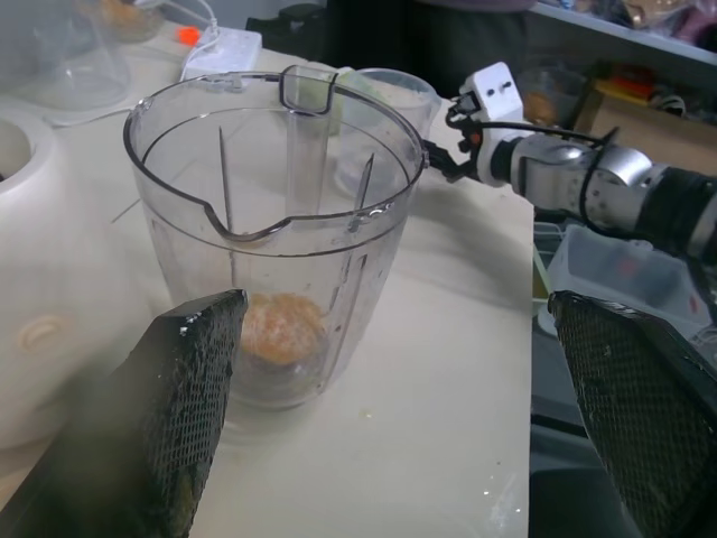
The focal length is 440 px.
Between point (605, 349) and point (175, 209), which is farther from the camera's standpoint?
point (175, 209)

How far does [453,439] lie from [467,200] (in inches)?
11.43

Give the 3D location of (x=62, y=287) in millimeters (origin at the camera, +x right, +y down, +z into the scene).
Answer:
(-145, 8, 216)

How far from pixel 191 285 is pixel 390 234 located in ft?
0.287

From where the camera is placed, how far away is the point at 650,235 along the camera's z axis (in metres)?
0.337

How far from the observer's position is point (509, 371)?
345 mm

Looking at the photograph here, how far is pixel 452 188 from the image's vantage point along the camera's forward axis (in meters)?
0.513

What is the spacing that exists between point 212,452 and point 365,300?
0.154 m

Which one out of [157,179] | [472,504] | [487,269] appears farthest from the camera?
[487,269]

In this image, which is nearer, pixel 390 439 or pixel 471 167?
pixel 390 439

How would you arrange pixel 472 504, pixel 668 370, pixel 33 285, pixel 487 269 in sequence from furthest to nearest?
pixel 487 269 → pixel 472 504 → pixel 33 285 → pixel 668 370

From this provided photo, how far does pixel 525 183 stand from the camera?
415 millimetres

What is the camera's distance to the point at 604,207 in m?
0.356

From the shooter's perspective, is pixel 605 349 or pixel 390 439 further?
pixel 390 439

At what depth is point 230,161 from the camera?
0.250 metres

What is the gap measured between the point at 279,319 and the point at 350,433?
123 mm

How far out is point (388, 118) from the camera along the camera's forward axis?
224 millimetres

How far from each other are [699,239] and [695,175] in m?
0.051

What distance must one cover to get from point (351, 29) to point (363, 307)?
0.756m

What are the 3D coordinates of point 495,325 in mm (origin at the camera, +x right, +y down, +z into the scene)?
(117, 46, 375)

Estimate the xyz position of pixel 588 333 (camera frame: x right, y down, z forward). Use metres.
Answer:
(0.045, 0.012, 0.085)

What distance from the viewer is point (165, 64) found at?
0.631 meters

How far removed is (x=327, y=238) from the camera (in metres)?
0.161
